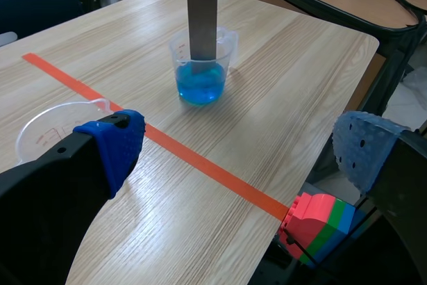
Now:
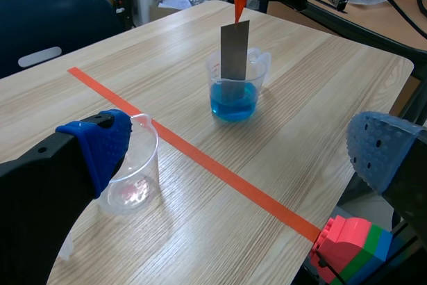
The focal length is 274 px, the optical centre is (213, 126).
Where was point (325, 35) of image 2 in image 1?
[294, 14]
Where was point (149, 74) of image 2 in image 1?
[113, 58]
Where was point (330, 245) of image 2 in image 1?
[296, 222]
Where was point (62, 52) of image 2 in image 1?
[18, 37]
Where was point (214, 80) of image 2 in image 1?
[179, 62]
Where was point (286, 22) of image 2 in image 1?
[255, 1]
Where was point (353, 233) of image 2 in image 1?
[318, 209]
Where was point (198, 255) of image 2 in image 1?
[166, 241]
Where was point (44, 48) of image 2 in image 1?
out of view
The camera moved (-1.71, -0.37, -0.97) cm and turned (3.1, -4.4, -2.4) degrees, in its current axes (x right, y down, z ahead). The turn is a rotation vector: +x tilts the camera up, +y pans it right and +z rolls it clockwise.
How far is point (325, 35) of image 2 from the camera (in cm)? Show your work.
Same point in image 1: (294, 14)
Lens distortion: small
Without the rotation = (294, 14) rotated by (-3.1, 4.4, 2.4) degrees = (320, 32)
Disparity in x = 320 - 325 = -5 px, too small to triangulate
Estimated depth: about 70.7 cm
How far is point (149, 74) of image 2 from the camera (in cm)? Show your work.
Same point in image 1: (113, 58)
Lens distortion: small
Without the rotation = (113, 58) rotated by (-3.1, 4.4, 2.4) degrees = (140, 71)
Disparity in x = 140 - 149 = -9 px, too small to triangulate
Estimated depth: about 54.4 cm
